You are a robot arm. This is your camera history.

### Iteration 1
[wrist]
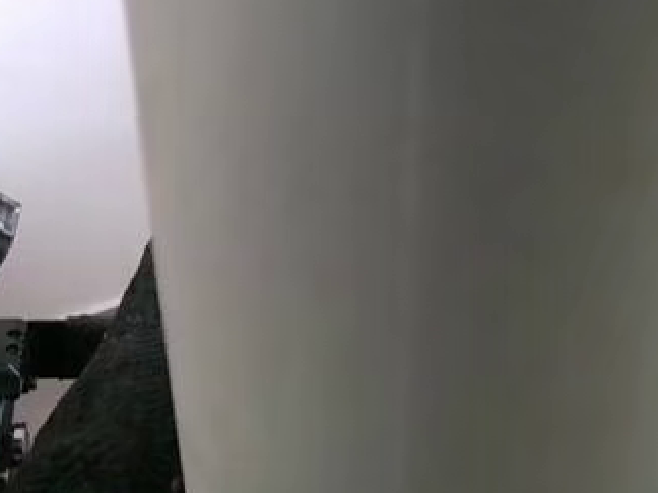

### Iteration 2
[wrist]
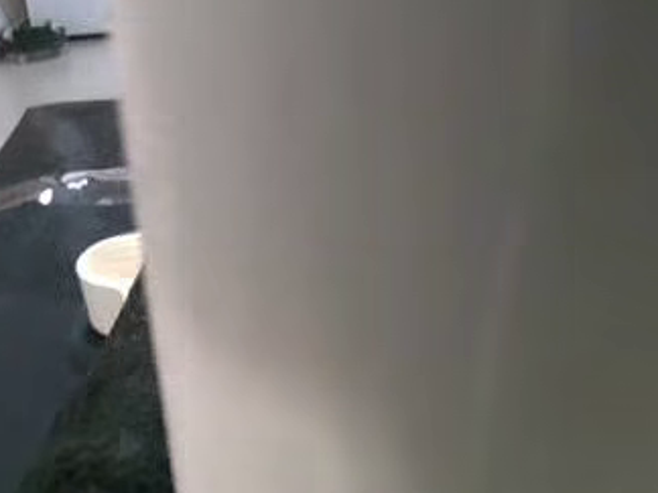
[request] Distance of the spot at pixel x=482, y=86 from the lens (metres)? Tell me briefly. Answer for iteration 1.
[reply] Somewhere near 0.048 m.

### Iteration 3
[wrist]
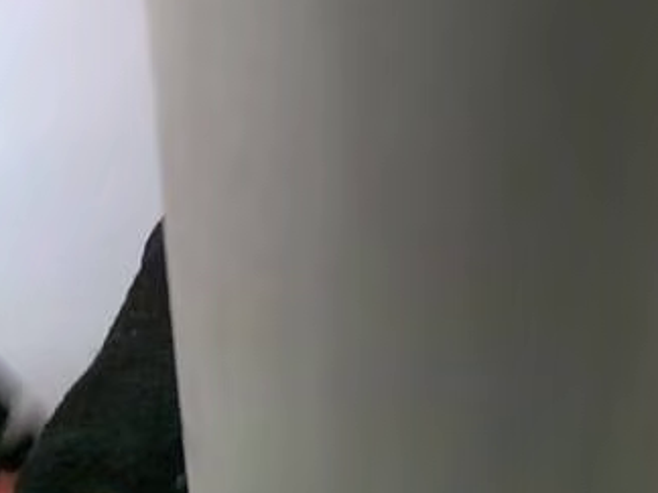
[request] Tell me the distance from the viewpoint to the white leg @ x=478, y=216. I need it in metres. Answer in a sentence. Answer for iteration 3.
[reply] I'd estimate 0.053 m.
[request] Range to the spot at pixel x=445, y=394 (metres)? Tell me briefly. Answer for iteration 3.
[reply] 0.058 m.
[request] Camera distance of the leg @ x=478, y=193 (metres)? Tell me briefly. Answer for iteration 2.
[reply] Roughly 0.049 m.
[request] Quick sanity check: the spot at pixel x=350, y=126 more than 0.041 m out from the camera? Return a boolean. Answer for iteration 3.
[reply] true
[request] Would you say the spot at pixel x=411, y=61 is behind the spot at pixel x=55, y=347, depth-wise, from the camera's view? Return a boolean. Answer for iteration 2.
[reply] false
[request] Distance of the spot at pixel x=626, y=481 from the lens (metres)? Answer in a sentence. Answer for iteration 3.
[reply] Its depth is about 0.062 m.
